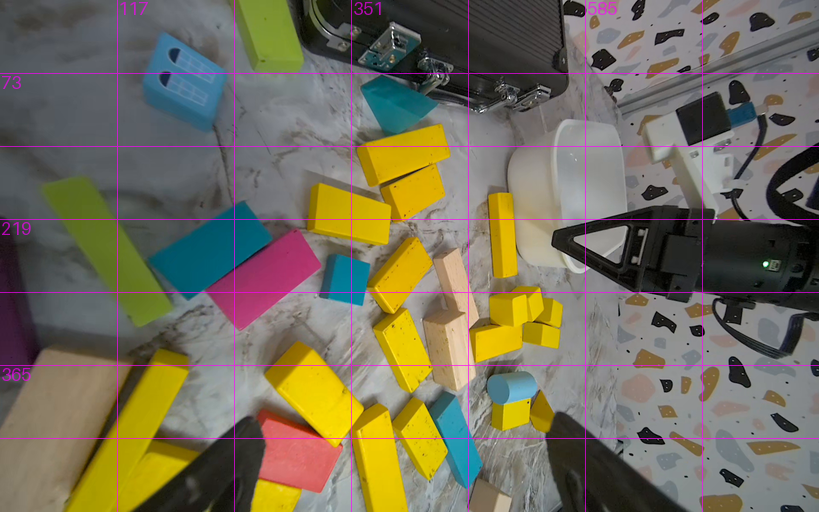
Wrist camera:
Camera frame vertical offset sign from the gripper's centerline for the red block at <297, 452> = down
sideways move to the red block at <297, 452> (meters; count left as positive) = +0.07
